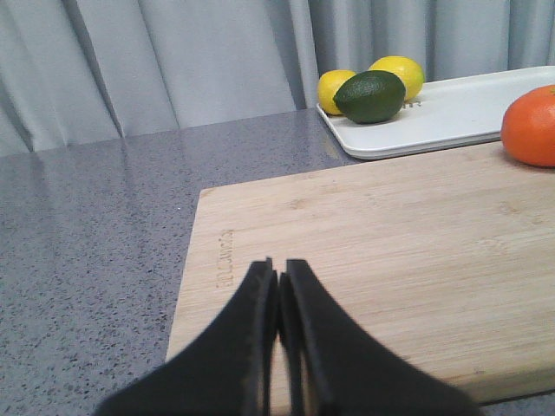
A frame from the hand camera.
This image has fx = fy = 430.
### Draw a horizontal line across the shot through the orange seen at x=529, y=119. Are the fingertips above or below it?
In the shot, the fingertips are below the orange seen at x=529, y=119.

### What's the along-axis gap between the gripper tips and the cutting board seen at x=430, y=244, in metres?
Close to 0.123 metres.

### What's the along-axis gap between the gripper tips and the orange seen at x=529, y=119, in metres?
Close to 0.210 metres.

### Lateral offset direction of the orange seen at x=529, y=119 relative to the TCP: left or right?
Should be right.

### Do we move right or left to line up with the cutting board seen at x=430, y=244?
I'd say right.

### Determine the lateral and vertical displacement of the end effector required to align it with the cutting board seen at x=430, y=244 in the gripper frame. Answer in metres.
You'd move 0.090 metres to the right and 0.045 metres down.

